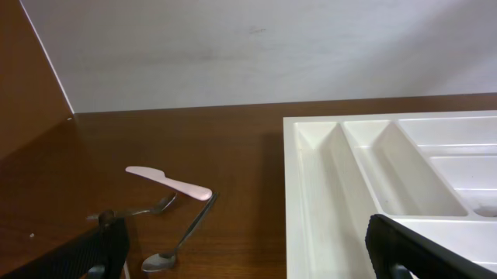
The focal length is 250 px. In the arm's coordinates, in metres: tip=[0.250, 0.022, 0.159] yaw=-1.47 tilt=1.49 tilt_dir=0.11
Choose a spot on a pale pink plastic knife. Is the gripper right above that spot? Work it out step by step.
Pale pink plastic knife: pixel (197, 192)
Spot straight below the gripper: below the image
Error right in the image ≈ -0.088 m
Error up in the image ≈ 0.208 m
Image right, in the arm's axes = (cos(yaw), sin(yaw)) = (cos(-1.47), sin(-1.47)) = (0.101, -0.995)
Image up, in the arm's axes = (-sin(yaw), cos(yaw)) = (0.995, 0.101)
Move = error right × image right + error up × image up = -0.088 × (0.101, -0.995) + 0.208 × (0.995, 0.101) = (0.198, 0.109) m
New position = tip + move = (0.250, 0.022) + (0.198, 0.109) = (0.448, 0.131) m
Distance to move = √(0.198² + 0.109²) = 0.226 m
Lined up (within 0.02 m)? 0.226 ≥ 0.02, so no
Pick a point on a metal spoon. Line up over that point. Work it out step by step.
Metal spoon: pixel (161, 262)
Spot straight below the gripper: below the image
Error right in the image ≈ -0.107 m
Error up in the image ≈ 0.098 m
Image right, in the arm's axes = (cos(yaw), sin(yaw)) = (cos(-1.47), sin(-1.47)) = (0.101, -0.995)
Image up, in the arm's axes = (-sin(yaw), cos(yaw)) = (0.995, 0.101)
Move = error right × image right + error up × image up = -0.107 × (0.101, -0.995) + 0.098 × (0.995, 0.101) = (0.087, 0.116) m
New position = tip + move = (0.250, 0.022) + (0.087, 0.116) = (0.337, 0.138) m
Distance to move = √(0.087² + 0.116²) = 0.145 m
Lined up before moving (within 0.02 m)? 0.145 ≥ 0.02, so no
